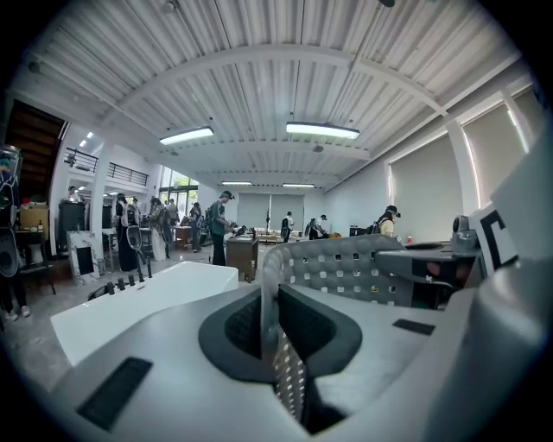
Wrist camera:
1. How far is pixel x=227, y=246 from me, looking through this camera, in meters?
2.115 m
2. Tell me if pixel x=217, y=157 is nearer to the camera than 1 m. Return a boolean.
false
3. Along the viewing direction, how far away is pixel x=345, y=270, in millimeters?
161 mm
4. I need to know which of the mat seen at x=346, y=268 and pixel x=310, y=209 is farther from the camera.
pixel x=310, y=209
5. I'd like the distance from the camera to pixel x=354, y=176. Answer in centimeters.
337.3 cm
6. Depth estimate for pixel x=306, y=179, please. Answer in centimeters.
426.6 cm
